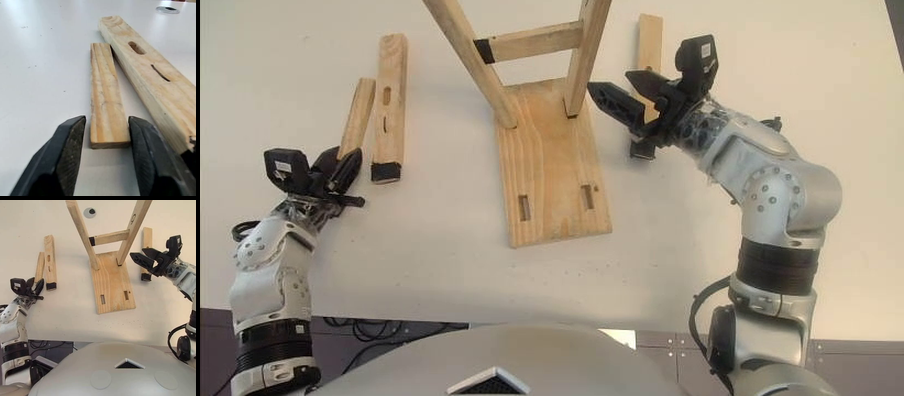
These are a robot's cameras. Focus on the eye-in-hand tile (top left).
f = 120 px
(1) Along the viewing direction, how far away is the thin crossbar at (x=107, y=98) (centimeters)?
Solution: 10.7 cm
(2) Can you tell me whether the spot at pixel (x=74, y=154) or the spot at pixel (x=147, y=49) is closer to the camera?
Solution: the spot at pixel (x=74, y=154)
(3) Which object, the spot at pixel (x=74, y=159) or the spot at pixel (x=122, y=108), has more distance to the camera?
Solution: the spot at pixel (x=122, y=108)
(4) Along the viewing direction, how far away is the spot at pixel (x=179, y=152) (centimeters)?
Solution: 7.5 cm
(5) From where this photo was taken, how far away is the spot at pixel (x=161, y=83) (centimeters)?
Solution: 11.2 cm
(6) Range to the spot at pixel (x=68, y=98) (centimeters)?
Solution: 13.4 cm
(7) How far does the spot at pixel (x=179, y=152) sit from the thin crossbar at (x=107, y=98) (centimeters)?
Solution: 6.5 cm
